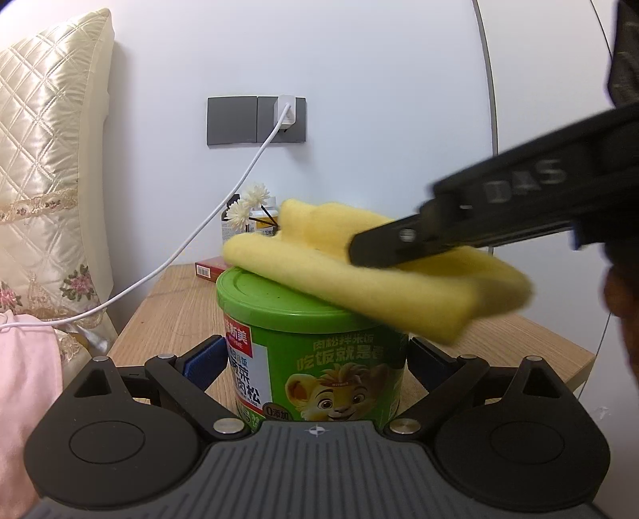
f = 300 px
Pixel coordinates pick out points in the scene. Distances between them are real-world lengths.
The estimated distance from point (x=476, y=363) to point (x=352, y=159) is 0.48 m.
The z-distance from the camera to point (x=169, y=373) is 0.08 m.
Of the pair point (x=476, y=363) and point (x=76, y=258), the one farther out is point (x=76, y=258).
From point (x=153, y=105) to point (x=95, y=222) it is 0.21 m.
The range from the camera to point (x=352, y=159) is 0.51 m.
